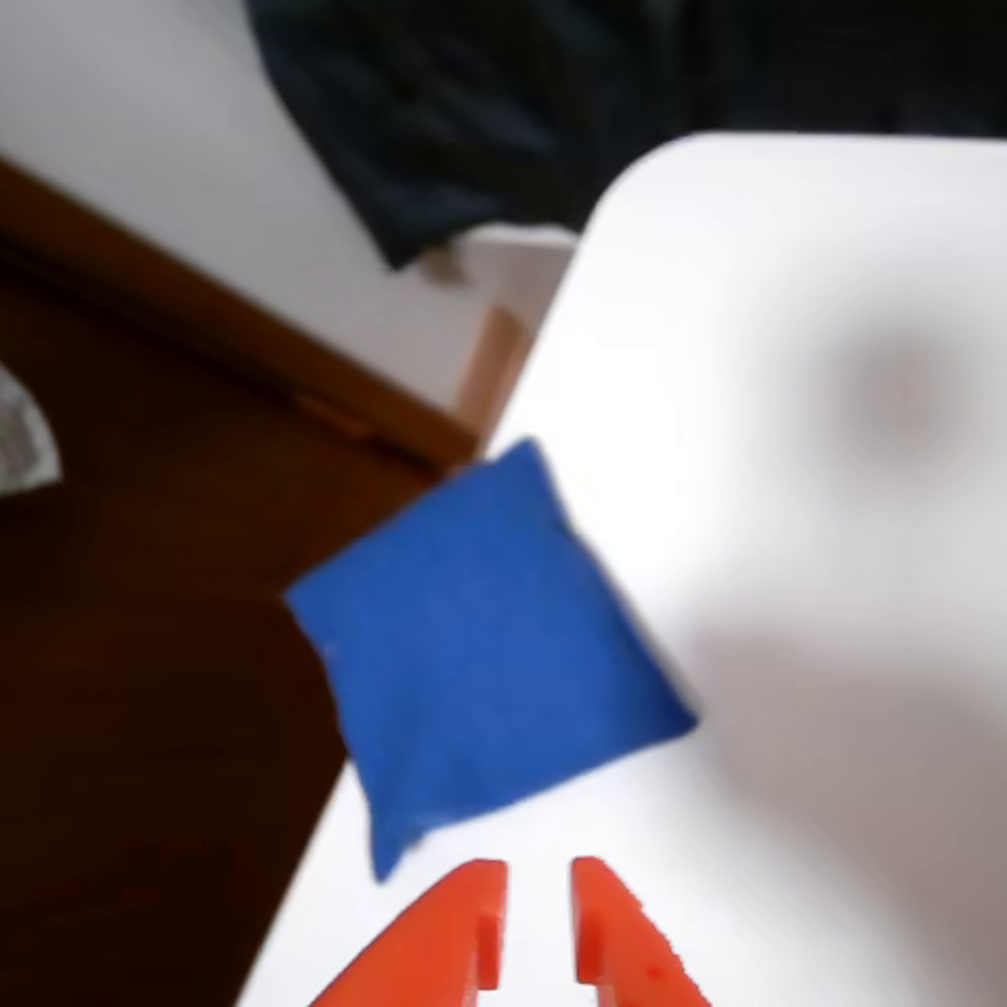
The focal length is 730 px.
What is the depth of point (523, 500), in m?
0.204
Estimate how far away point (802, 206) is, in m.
0.185
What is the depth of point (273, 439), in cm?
68.6
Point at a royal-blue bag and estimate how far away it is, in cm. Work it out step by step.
Location: (477, 651)
Endpoints: (397, 517), (533, 794)
Span in the image = sqrt((533 - 397)^2 + (794 - 517)^2) = 309 px
Actual span: about 8.9 cm
Depth = focal length * actual span / span in the image = 730 * 8.9 / 309 = 21.0 cm
